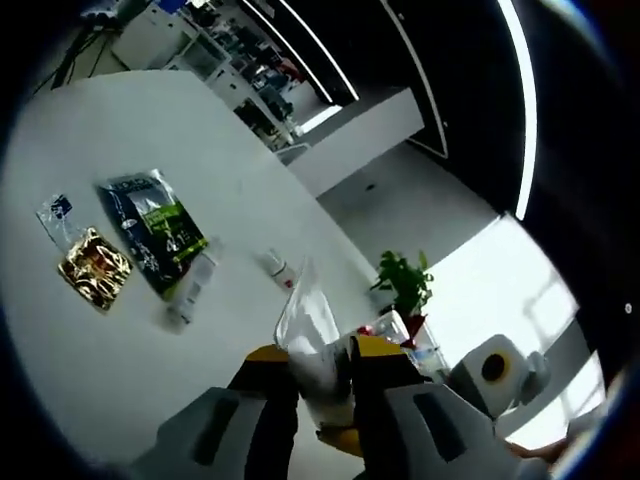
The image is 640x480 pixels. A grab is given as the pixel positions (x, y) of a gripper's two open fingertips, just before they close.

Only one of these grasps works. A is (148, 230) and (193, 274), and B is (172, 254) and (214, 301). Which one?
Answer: B

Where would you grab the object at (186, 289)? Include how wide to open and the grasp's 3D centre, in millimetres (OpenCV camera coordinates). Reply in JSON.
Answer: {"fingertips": [[178, 263], [209, 290]], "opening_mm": 48, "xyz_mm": [-148, 43, 206]}

